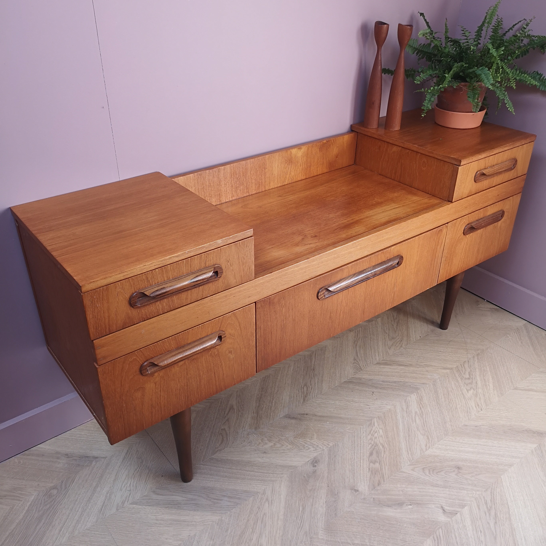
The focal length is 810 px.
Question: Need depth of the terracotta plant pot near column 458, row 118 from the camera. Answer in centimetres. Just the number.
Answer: 239.4

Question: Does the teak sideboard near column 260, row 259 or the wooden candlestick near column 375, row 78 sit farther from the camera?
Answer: wooden candlestick

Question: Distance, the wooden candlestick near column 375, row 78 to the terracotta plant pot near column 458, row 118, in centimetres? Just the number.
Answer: 28.5

